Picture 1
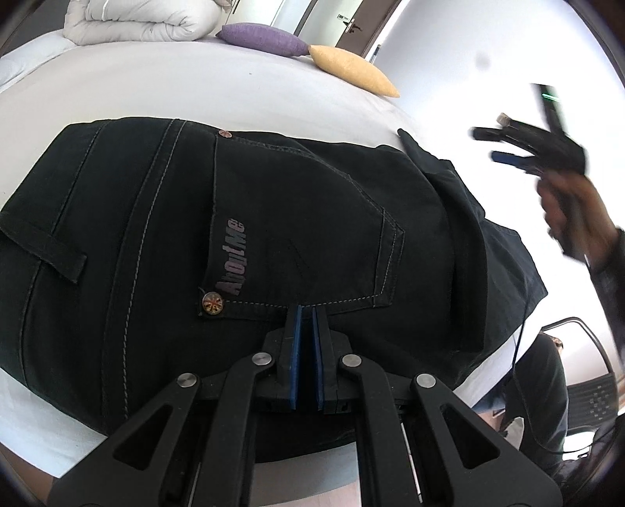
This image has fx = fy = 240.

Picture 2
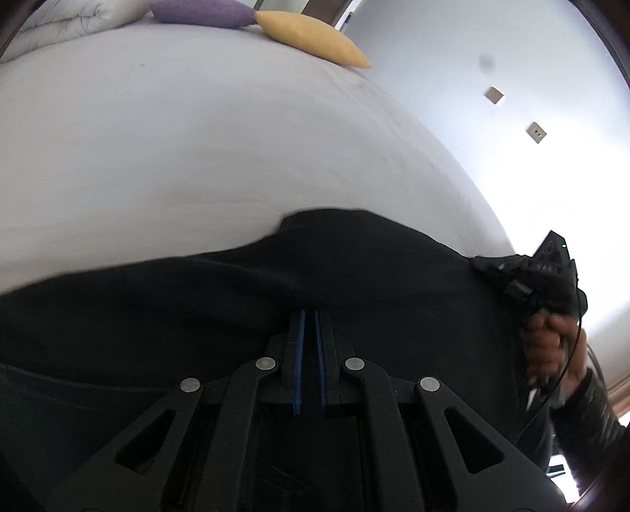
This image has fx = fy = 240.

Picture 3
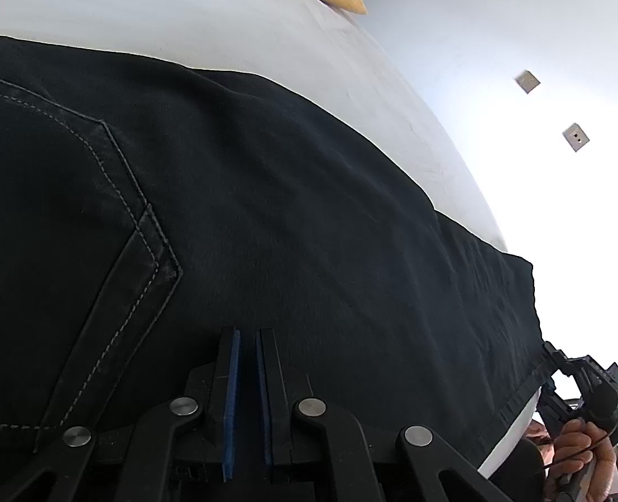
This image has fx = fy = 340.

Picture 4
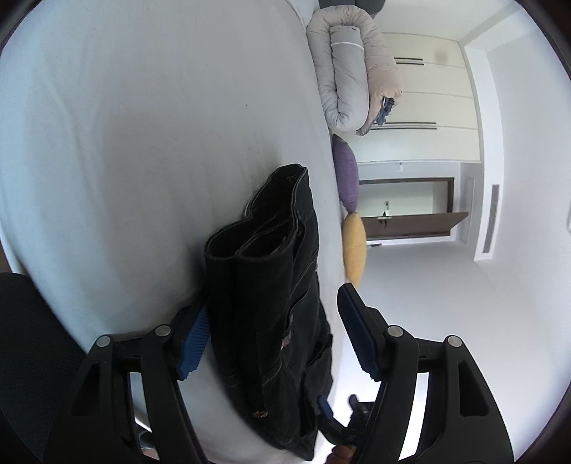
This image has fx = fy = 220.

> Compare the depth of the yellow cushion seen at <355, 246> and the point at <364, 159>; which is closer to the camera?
The yellow cushion seen at <355, 246>
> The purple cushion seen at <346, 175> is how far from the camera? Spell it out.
One hundred twenty-seven centimetres
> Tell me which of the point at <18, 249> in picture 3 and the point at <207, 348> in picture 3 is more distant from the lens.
The point at <207, 348> in picture 3
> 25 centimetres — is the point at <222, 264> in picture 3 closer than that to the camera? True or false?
True
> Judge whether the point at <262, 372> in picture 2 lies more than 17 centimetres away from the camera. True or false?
False
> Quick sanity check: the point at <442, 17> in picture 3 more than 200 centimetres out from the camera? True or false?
False
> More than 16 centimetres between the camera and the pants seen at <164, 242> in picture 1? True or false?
False
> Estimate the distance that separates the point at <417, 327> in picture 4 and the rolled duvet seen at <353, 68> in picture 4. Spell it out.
Two hundred twelve centimetres
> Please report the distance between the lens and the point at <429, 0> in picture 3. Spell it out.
One hundred forty-six centimetres
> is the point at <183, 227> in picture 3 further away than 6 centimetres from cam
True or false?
True
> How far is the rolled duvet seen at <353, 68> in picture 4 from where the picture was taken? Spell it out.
Eighty-three centimetres
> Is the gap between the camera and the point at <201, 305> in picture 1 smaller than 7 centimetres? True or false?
False
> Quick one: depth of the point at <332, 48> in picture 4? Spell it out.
Eighty-three centimetres
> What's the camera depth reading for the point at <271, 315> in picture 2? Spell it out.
Twelve centimetres
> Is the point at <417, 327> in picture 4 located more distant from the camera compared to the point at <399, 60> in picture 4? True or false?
False
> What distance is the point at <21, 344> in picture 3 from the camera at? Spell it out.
Seven centimetres
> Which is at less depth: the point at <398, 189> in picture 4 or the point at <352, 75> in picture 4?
The point at <352, 75> in picture 4
